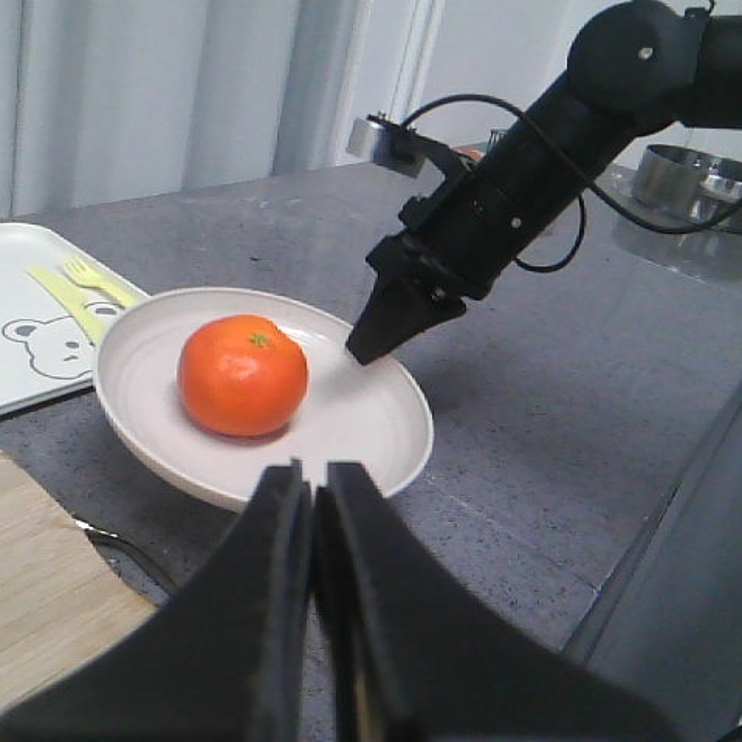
<question>i wonder if the orange at column 240, row 369 is wider than 1.3 in
True or false?</question>
<answer>True.</answer>
<question>Could you estimate how far the off-white plate at column 364, row 415 is from the camera? [inches] Use a full sentence.</question>
<answer>The off-white plate at column 364, row 415 lies at roughly 18.6 in from the camera.</answer>
<question>The metal bowl at column 685, row 183 is how far from the camera? [inches] Use a full sentence.</question>
<answer>The metal bowl at column 685, row 183 sits 50.2 in from the camera.</answer>
